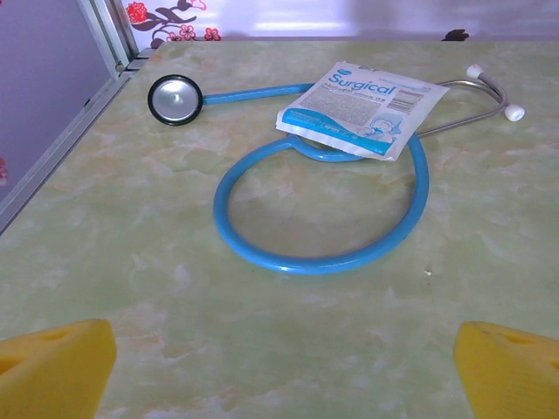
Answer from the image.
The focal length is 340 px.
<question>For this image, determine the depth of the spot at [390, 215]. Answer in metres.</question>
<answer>Its depth is about 0.217 metres.</answer>
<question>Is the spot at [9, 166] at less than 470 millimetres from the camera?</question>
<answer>Yes.</answer>
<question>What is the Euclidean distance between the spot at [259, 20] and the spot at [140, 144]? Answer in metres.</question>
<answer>Roughly 0.222 metres.</answer>
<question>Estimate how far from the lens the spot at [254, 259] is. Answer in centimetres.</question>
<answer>Looks like 19.4 centimetres.</answer>
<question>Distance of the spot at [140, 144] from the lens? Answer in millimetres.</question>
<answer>Roughly 283 millimetres.</answer>
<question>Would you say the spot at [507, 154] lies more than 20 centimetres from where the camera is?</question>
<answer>Yes.</answer>
